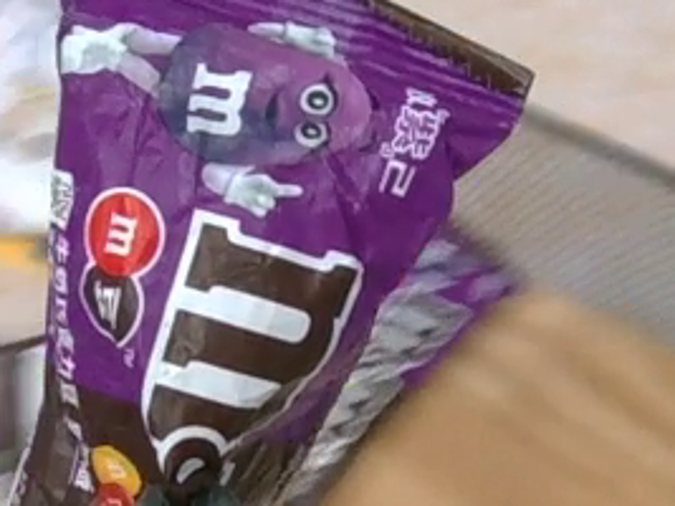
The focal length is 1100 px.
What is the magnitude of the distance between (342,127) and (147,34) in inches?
1.08

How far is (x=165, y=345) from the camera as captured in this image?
136 mm

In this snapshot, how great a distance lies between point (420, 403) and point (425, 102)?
233 millimetres

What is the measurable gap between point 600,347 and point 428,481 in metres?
0.073

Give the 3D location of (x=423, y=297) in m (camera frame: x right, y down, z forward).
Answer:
(0.028, 0.015, 0.372)

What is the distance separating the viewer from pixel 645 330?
369 mm

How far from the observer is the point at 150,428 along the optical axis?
0.450ft

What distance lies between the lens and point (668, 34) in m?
0.655

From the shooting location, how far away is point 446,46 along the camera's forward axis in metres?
0.144

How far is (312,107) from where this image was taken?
5.44 inches

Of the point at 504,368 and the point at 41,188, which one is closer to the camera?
the point at 504,368

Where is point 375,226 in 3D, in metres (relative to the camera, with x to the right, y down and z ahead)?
(0.004, -0.003, 0.139)

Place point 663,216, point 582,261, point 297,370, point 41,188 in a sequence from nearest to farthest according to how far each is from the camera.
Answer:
point 297,370 < point 663,216 < point 582,261 < point 41,188

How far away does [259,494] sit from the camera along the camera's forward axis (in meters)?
0.143

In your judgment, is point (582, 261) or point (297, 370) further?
point (582, 261)

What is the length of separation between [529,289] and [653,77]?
30.2 centimetres

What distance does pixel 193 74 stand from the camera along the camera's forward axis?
0.138 meters

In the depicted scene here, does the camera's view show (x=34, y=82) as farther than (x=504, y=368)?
Yes

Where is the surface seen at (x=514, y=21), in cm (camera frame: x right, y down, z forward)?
(10.2, -13.5, 67.7)

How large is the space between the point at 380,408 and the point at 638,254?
0.298ft

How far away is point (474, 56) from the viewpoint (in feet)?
0.477

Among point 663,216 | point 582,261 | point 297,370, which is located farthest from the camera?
point 582,261
